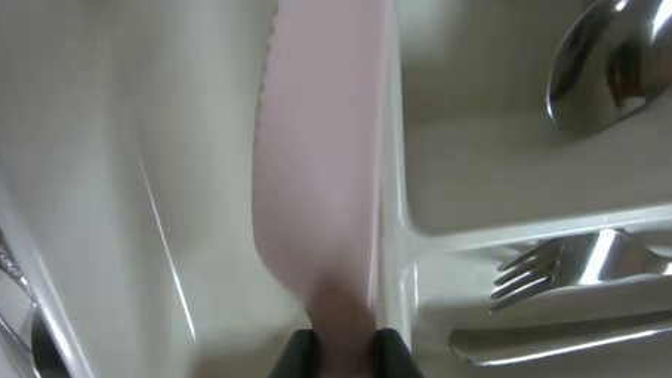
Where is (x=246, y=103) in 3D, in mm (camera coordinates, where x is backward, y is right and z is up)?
(-147, -27, 26)

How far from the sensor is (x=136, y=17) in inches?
5.33

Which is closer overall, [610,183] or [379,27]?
[379,27]

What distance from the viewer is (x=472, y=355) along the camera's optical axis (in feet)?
0.601

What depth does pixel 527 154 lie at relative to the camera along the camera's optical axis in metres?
0.139

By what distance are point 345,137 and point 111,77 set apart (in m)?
0.090

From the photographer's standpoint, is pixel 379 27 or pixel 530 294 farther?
pixel 530 294

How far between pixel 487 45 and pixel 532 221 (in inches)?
2.21

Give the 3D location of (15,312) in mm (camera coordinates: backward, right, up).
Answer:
(-175, -115, -44)

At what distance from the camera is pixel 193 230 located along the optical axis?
0.165 metres

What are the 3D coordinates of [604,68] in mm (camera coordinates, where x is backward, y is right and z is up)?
(-140, 80, 36)

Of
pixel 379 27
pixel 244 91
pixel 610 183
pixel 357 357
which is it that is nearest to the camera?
pixel 379 27

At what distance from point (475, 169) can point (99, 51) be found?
0.111 m

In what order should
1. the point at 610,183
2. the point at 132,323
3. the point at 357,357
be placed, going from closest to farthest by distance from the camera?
the point at 357,357, the point at 610,183, the point at 132,323

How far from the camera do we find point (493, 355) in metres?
0.183

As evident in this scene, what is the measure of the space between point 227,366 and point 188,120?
0.328 ft

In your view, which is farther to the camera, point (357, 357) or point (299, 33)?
point (357, 357)

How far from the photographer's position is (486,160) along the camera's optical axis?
13.7 centimetres

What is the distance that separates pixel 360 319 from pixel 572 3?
0.111 m

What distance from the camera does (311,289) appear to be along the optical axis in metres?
0.096

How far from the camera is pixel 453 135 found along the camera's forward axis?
14.6 centimetres

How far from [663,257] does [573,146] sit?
0.080 metres

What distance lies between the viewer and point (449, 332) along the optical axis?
188 millimetres
